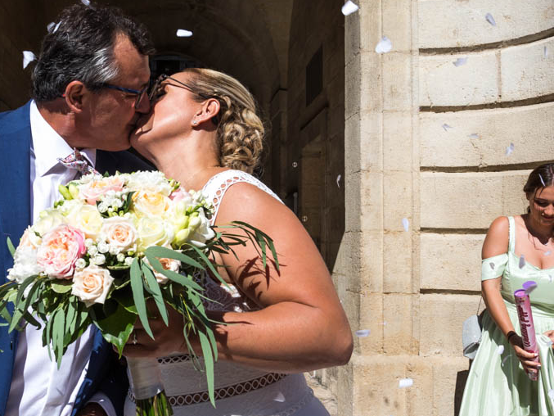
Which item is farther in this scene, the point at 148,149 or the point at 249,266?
the point at 148,149

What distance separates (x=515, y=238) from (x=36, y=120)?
322 centimetres

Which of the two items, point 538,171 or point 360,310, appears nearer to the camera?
point 538,171

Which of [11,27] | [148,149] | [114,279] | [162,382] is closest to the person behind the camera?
[114,279]

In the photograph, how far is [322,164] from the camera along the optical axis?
10.6 metres

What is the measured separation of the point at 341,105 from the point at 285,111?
3.95m

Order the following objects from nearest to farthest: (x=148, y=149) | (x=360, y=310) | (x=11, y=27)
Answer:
(x=148, y=149), (x=360, y=310), (x=11, y=27)

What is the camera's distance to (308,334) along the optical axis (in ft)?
5.25

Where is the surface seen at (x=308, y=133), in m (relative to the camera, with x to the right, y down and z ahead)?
(0.44, -1.10, 10.40)

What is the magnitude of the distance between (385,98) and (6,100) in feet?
20.1

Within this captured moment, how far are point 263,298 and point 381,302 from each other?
12.0 ft

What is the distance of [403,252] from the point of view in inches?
207

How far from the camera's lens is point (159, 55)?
53.3ft

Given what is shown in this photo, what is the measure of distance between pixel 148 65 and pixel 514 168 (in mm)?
3776

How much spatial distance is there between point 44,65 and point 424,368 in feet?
12.9

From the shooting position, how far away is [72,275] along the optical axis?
1.42 m

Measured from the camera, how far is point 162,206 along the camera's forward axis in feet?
4.98

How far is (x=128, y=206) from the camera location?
1568mm

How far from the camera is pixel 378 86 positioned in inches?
210

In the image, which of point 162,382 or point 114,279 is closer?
point 114,279

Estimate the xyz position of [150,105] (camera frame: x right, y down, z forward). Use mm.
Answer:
(-381, -305, 2014)

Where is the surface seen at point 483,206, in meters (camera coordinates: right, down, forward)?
(1.50, 0.00, 5.23)

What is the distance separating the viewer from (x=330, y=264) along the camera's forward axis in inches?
401
